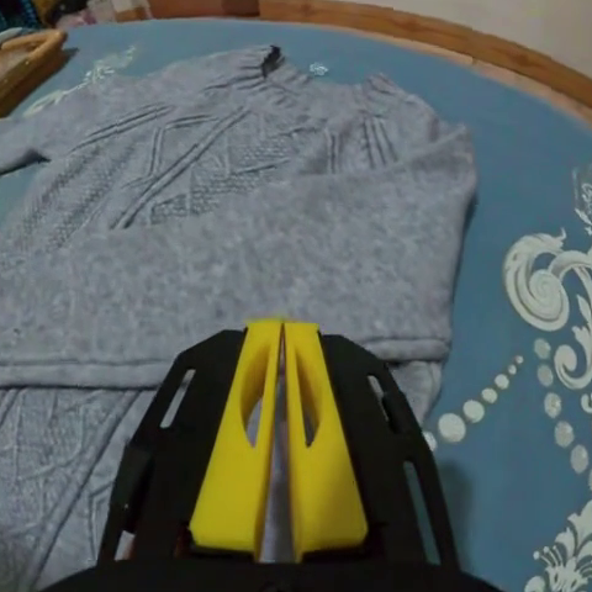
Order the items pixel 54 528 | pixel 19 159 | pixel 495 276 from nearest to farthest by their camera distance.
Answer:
pixel 54 528
pixel 495 276
pixel 19 159

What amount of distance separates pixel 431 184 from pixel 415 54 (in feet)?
1.280

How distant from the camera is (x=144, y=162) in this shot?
0.399m

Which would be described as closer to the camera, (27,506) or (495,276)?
(27,506)

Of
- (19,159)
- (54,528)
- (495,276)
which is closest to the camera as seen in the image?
(54,528)

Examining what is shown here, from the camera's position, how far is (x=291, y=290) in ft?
0.981

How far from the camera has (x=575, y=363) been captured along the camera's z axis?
0.278 m

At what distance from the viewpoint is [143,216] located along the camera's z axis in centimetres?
35.6

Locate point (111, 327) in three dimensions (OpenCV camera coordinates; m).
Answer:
(-0.172, 0.027, 0.294)

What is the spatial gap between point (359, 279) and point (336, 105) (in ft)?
0.879

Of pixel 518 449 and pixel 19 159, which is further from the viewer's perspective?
pixel 19 159

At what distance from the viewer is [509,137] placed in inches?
16.86

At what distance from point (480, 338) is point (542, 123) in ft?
1.401

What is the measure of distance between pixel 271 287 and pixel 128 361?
14.3 centimetres

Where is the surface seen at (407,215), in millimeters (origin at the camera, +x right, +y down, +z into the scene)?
(106, -78, 319)

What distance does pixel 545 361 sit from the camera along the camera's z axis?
0.920 ft

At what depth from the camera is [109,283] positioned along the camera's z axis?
316mm

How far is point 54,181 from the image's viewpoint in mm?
400

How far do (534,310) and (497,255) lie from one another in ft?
0.225

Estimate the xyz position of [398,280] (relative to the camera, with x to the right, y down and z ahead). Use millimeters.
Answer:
(87, -14, 286)

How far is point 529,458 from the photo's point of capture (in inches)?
9.49

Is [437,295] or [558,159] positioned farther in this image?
[558,159]

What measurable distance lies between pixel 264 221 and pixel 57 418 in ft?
0.894
